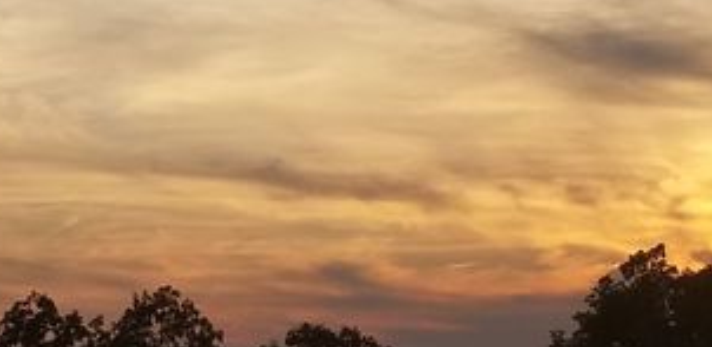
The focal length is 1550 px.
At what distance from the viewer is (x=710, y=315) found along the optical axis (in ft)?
183

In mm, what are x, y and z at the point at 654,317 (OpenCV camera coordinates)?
(10787, 5212, 56961)

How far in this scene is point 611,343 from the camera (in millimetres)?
57290

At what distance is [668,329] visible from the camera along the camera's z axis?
56.8m

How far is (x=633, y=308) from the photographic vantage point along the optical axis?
5729 cm

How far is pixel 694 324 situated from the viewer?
56613mm

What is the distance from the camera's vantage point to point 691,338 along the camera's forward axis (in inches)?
2215

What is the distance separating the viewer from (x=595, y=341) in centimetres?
5731

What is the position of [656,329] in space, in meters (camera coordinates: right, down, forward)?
(10.85, 5.63, 56.85)

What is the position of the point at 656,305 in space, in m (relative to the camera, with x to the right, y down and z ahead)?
(10.96, 4.82, 57.40)

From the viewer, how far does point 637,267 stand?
5934 centimetres

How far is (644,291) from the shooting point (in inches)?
2257
